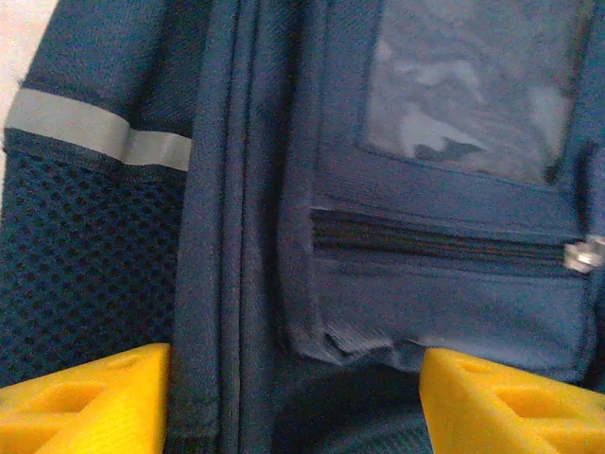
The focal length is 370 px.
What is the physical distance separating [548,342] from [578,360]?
15mm

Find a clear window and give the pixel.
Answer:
(473, 85)

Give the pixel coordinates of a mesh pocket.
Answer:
(85,255)

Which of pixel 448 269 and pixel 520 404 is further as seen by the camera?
pixel 448 269

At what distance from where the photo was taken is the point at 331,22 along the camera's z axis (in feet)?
0.319

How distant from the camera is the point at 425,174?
0.352 feet

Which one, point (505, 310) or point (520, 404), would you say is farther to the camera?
point (505, 310)

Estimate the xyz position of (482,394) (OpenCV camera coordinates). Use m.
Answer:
(0.034, 0.030, 0.068)

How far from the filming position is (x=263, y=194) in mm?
93

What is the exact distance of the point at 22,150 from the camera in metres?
0.089

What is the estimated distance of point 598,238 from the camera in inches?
4.83

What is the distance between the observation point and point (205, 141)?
9.0cm

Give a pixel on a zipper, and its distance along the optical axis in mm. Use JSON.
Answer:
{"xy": [444, 244], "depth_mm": 108}

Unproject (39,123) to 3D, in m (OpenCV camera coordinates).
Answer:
(-0.062, -0.026, 0.089)

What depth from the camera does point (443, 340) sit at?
0.105m

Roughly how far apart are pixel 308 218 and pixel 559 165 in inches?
3.66

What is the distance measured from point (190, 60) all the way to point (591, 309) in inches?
5.96

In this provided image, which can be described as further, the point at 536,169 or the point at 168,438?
the point at 536,169

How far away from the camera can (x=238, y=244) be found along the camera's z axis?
0.089 metres

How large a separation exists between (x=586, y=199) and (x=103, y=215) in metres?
0.149
